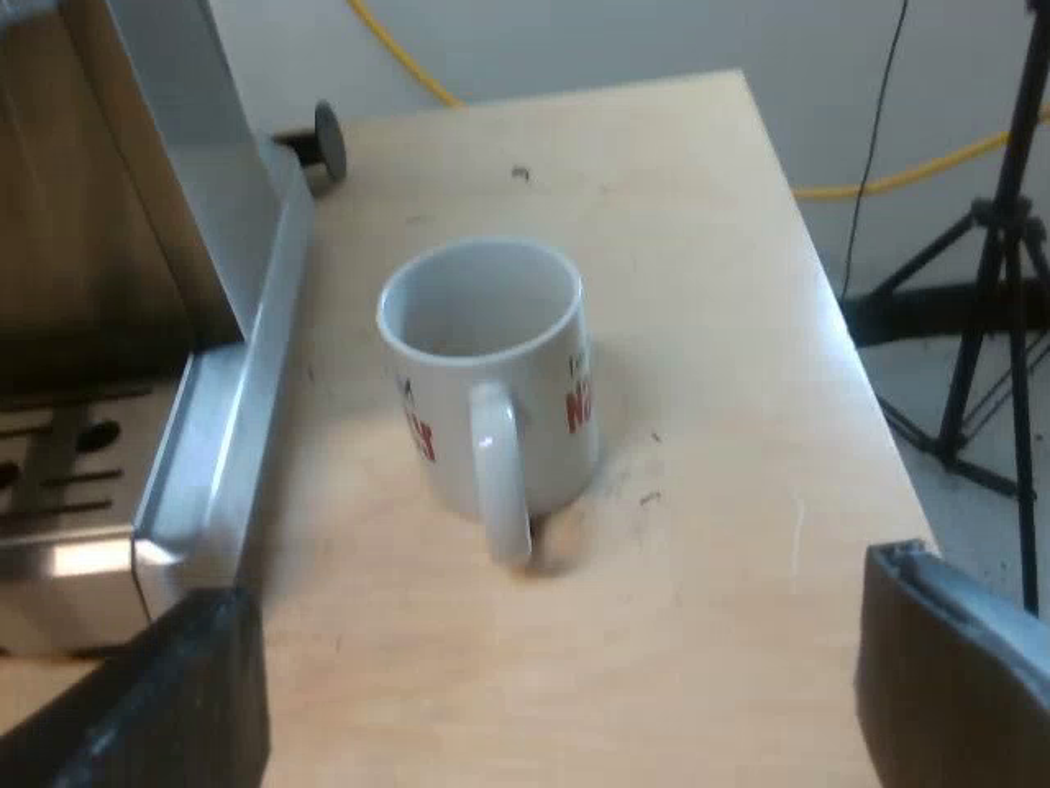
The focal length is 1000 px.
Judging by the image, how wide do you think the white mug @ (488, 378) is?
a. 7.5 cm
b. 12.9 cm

a. 7.5 cm

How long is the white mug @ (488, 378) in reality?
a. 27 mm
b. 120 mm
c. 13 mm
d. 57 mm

b. 120 mm

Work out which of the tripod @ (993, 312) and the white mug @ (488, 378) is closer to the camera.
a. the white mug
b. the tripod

a. the white mug

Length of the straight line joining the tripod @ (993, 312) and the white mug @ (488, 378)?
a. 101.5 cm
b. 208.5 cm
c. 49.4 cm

a. 101.5 cm

